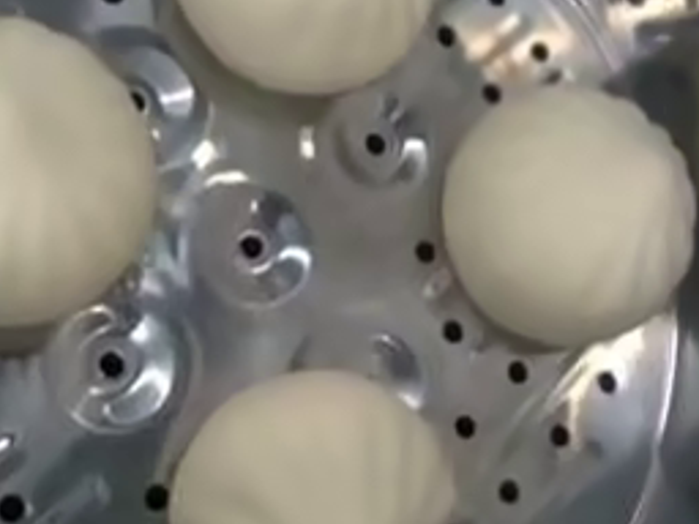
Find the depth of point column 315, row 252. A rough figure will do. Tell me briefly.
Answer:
Somewhere near 10 inches.
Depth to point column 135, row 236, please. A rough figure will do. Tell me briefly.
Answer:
Maybe 9 inches.
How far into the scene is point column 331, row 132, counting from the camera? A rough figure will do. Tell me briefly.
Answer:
Maybe 10 inches.
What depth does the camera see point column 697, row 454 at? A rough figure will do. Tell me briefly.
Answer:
10 inches or so.
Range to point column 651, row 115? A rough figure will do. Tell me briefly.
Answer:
I'd say 11 inches.
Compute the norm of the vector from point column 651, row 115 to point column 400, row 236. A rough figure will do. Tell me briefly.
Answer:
Estimated: 3 inches.
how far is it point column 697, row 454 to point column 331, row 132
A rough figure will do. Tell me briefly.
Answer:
It comes to 5 inches.
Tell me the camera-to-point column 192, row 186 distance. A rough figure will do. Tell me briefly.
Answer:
Around 10 inches.
